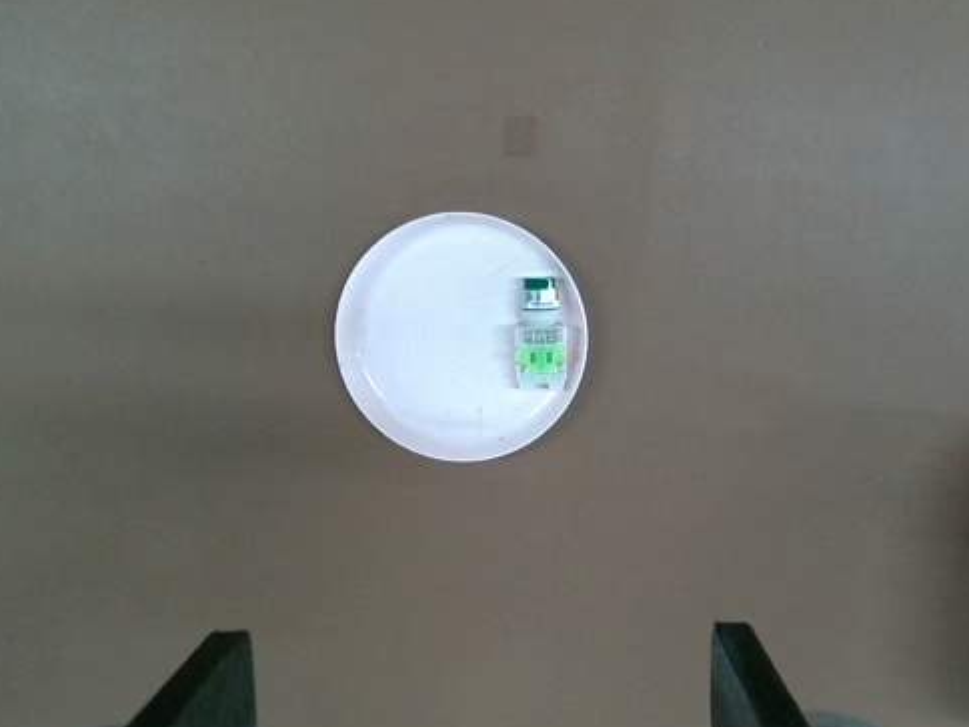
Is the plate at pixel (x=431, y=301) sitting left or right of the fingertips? left
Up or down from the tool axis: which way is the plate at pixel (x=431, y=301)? up
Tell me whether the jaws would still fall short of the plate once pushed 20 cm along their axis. yes
